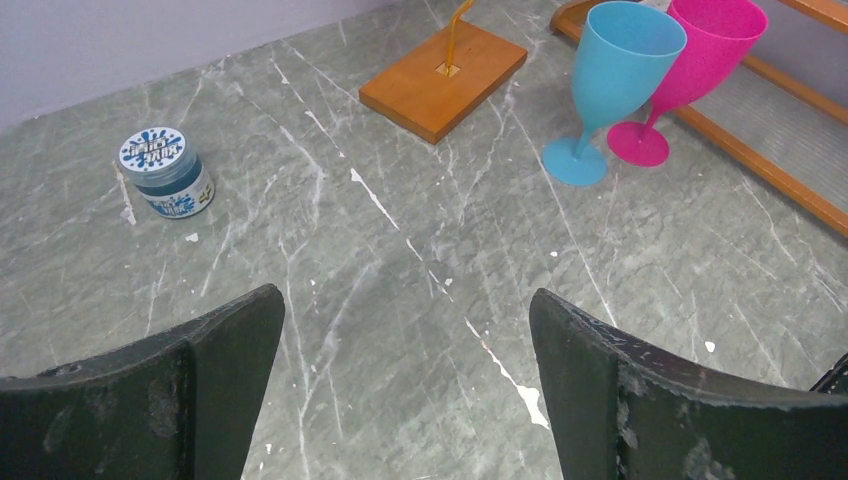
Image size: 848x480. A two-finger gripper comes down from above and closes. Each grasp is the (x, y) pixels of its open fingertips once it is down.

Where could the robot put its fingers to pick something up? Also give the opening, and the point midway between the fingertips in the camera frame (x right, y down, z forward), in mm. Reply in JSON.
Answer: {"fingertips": [[126, 193], [208, 153]], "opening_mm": 84, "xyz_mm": [-251, -69, 423]}

